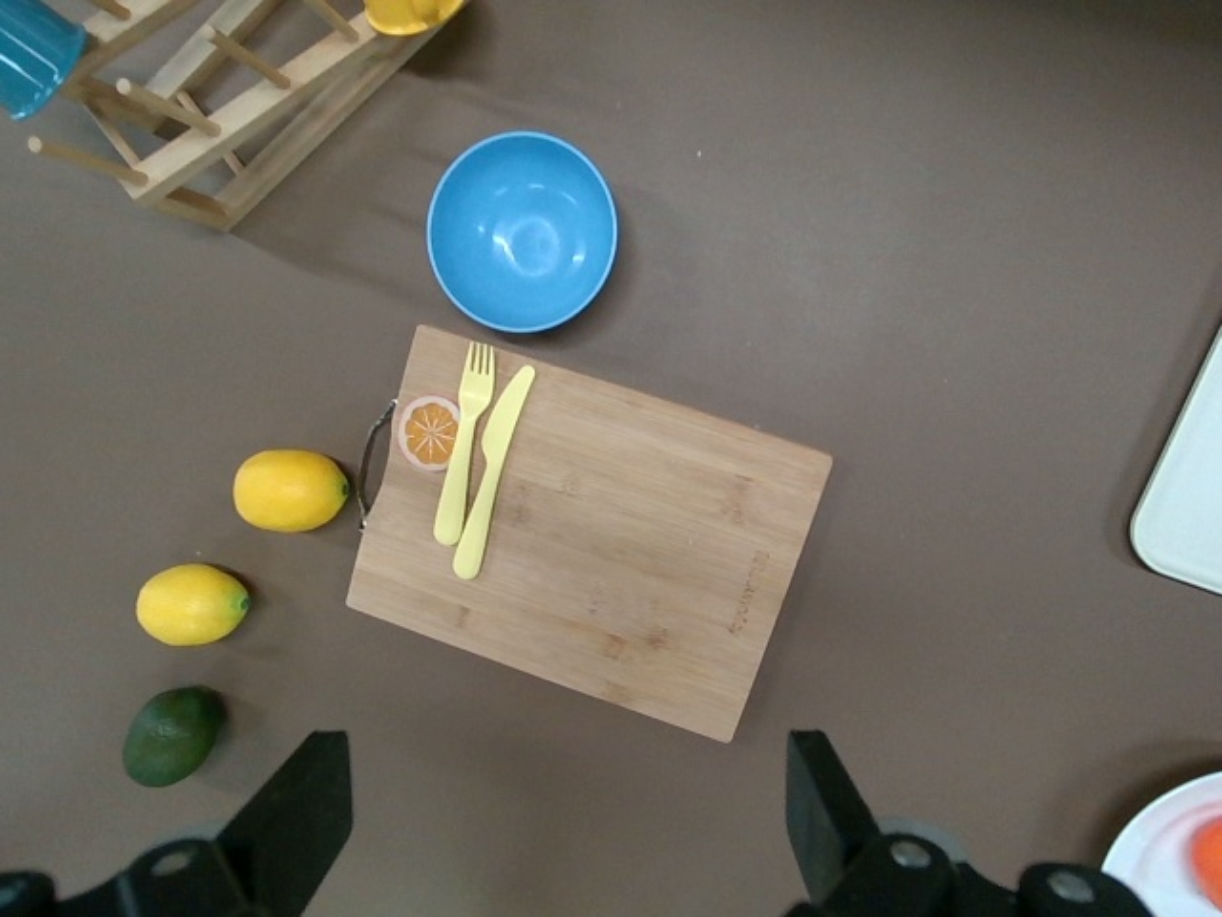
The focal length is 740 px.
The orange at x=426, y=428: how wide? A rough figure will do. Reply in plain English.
2 in or so.

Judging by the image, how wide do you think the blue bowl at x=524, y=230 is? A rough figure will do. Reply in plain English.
The blue bowl at x=524, y=230: about 5 in.

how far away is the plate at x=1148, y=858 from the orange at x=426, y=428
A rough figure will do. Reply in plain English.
roughly 25 in

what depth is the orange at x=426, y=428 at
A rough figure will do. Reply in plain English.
Approximately 23 in.

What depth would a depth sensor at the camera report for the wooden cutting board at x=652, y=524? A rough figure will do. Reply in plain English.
22 in.

